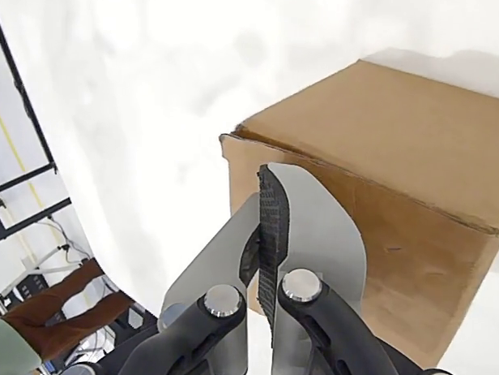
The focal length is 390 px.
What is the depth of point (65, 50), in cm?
34.4
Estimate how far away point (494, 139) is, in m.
0.120
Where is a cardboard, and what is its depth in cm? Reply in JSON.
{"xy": [432, 167], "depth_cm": 11.0}
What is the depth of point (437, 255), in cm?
10.3
